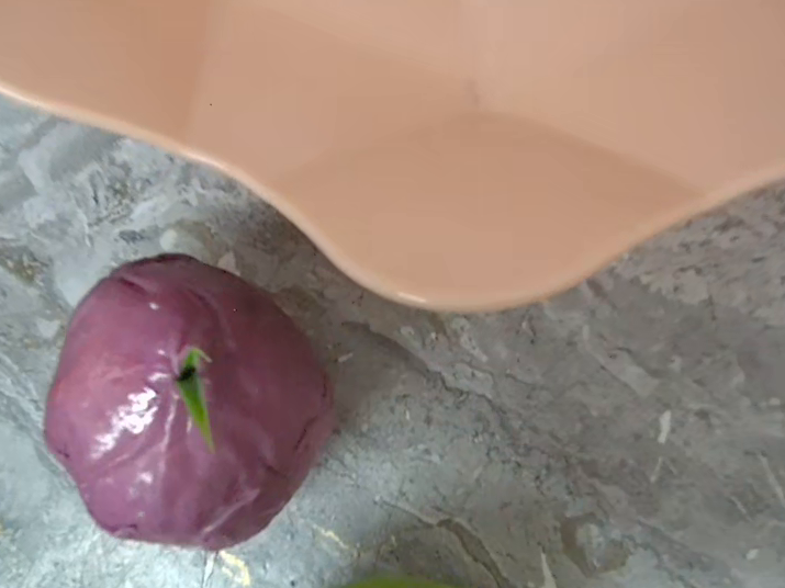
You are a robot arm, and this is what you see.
If the purple fruit seen at x=191, y=398 were pushed to the right in the image, would it end up nearer the photo's centre? Yes
If the wrist turned the camera toward the purple fruit seen at x=191, y=398, would it be turning right or left? Left
